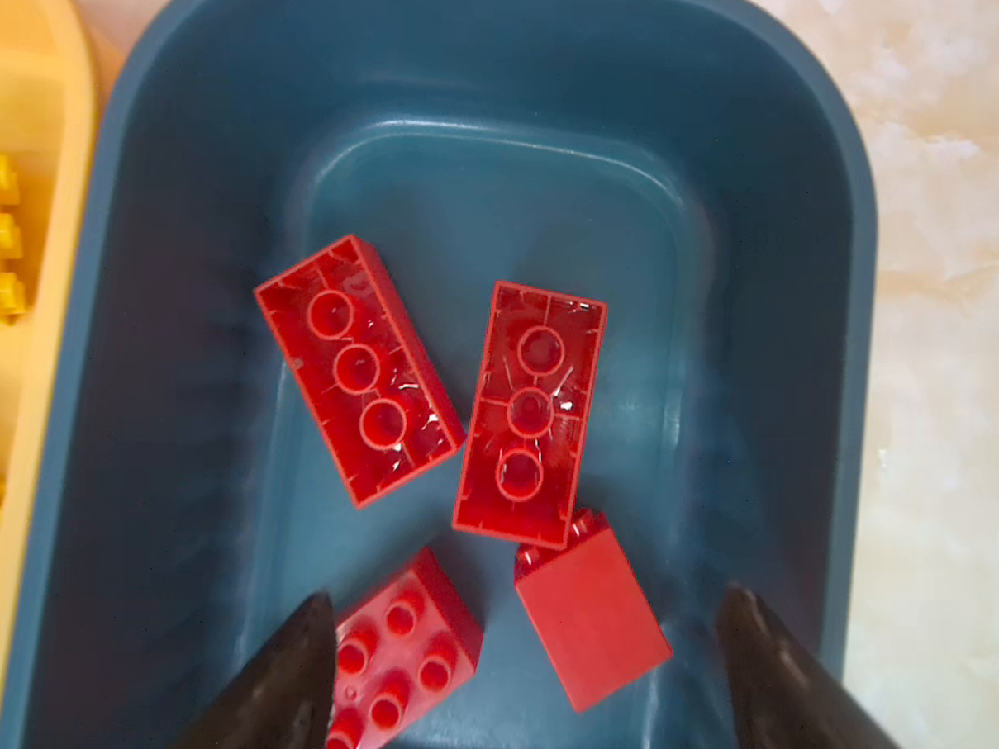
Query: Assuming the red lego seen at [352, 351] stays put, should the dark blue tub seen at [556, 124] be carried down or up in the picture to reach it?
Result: Down.
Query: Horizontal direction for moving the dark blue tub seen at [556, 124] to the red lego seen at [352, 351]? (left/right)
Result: Left.
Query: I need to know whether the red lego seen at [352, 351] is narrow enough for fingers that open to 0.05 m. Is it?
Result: Yes.
